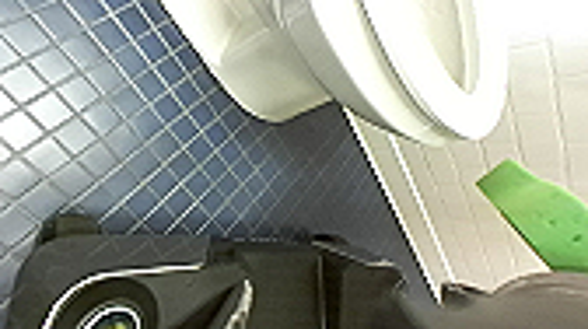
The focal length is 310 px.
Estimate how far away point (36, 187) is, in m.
0.481
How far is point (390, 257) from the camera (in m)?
1.103
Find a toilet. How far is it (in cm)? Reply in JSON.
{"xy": [400, 57], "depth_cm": 34.7}
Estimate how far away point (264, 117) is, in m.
0.724
